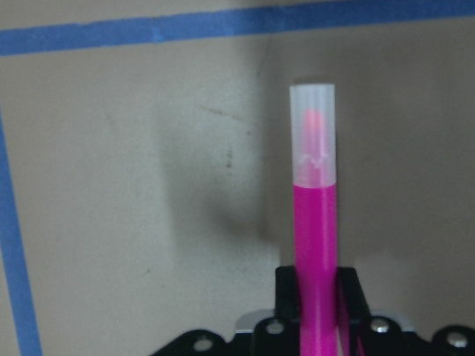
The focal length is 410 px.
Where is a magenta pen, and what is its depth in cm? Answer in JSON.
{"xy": [313, 144], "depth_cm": 14.4}
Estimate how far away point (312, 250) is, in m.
0.14
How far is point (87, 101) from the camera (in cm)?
16.3
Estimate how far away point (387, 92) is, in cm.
16.3
